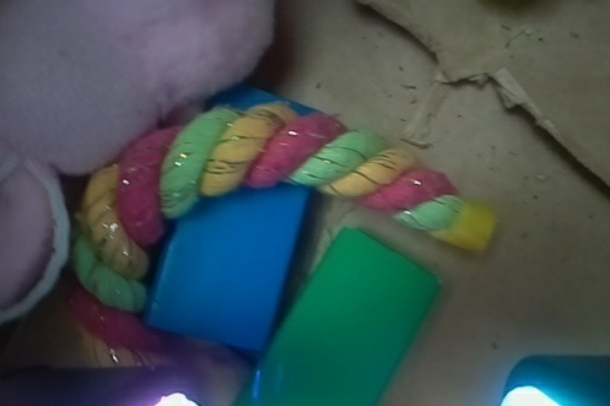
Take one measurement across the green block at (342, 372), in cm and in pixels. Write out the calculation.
Physical size ≈ 3.1 cm
Edges: (278, 333), (381, 395)
Size in pixels = √((381 − 278)² + (395 − 333)²) = 120 px
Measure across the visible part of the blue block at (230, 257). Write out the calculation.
Physical size ≈ 3.2 cm
Edges: (168, 240), (287, 273)
Size in pixels = √((287 − 168)² + (273 − 240)²) = 123 px
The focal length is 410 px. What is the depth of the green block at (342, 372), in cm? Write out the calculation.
Distance = focal length × physical size / size in pixels = 410 × 3.1 / 120 = 10.6 cm
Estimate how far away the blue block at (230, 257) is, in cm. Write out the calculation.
Distance = focal length × physical size / size in pixels = 410 × 3.2 / 123 = 10.7 cm
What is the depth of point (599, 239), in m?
0.13
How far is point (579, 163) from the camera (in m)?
0.13
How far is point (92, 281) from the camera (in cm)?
9.6
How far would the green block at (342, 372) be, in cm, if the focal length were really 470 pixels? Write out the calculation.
Distance = focal length × physical size / size in pixels = 470 × 3.1 / 120 = 12.1 cm
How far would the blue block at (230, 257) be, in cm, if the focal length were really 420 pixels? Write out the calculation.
Distance = focal length × physical size / size in pixels = 420 × 3.2 / 123 = 10.9 cm
